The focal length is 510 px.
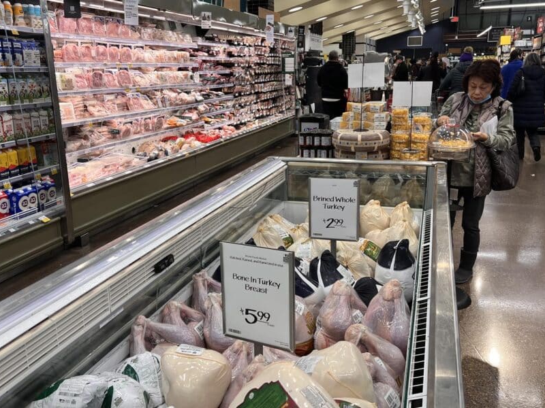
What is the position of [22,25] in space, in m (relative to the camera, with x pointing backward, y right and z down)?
(-4.12, -2.05, -1.46)

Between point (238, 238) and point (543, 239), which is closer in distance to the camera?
point (238, 238)

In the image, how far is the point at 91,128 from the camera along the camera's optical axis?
222 inches

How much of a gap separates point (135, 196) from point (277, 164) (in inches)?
131

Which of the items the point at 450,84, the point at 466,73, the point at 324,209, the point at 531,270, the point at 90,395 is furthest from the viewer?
the point at 450,84

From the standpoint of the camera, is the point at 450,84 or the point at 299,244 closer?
the point at 299,244

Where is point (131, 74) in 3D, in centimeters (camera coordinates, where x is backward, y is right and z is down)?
(-621, -173, -159)

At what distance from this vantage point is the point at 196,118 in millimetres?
7787

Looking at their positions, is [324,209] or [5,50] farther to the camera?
[5,50]

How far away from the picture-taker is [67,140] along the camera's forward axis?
5.34 meters

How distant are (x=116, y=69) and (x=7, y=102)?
2060 mm

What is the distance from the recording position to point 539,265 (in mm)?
4407

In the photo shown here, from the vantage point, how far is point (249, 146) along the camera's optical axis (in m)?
9.55

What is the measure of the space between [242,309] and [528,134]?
28.7ft

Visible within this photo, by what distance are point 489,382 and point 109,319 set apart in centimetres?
225

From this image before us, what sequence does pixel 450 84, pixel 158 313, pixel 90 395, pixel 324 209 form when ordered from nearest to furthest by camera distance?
1. pixel 90 395
2. pixel 158 313
3. pixel 324 209
4. pixel 450 84

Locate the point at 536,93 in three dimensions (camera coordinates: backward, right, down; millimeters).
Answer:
(-8743, 4518, -1895)

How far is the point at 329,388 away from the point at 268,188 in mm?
1651

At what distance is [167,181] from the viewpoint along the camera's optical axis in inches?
258

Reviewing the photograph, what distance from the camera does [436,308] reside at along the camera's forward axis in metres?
1.30

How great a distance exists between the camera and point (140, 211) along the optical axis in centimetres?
607

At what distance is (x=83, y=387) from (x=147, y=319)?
1.54 ft

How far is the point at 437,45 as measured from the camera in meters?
38.9
